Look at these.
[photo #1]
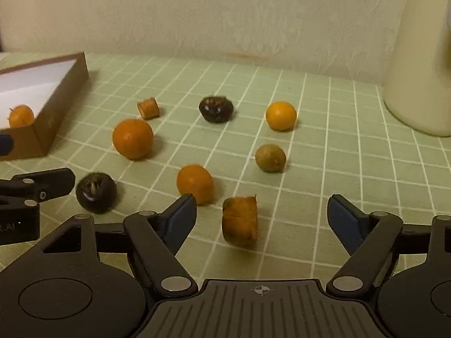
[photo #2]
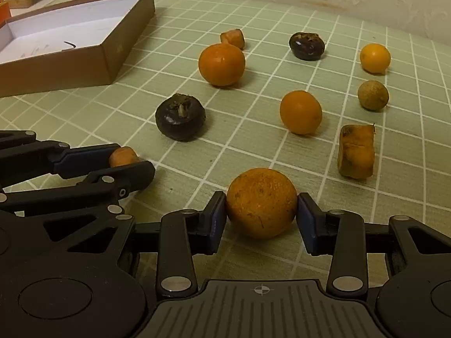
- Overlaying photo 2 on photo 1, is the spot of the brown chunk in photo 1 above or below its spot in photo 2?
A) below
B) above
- A
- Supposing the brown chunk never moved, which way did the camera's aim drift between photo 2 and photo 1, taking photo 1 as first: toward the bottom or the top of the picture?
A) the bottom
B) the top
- A
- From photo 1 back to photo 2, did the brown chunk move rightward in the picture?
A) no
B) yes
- B
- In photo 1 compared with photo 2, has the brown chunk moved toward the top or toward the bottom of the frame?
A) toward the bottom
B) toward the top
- A
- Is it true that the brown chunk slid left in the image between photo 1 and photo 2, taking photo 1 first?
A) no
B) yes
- A
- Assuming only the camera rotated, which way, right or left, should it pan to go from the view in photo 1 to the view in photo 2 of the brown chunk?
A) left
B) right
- A
